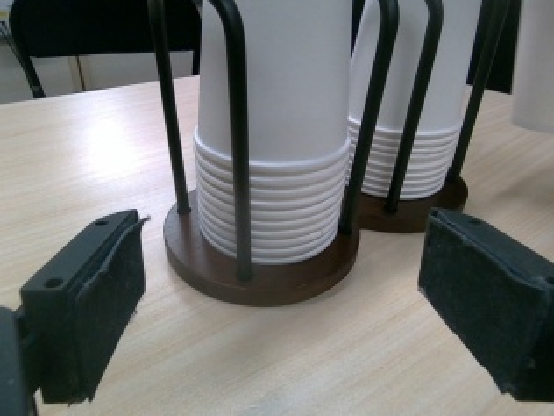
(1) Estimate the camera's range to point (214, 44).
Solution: It's 14.1 cm away.
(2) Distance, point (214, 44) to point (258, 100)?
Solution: I get 2.7 cm.
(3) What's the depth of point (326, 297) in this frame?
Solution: Roughly 18.3 cm.
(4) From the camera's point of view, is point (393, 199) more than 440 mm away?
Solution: no
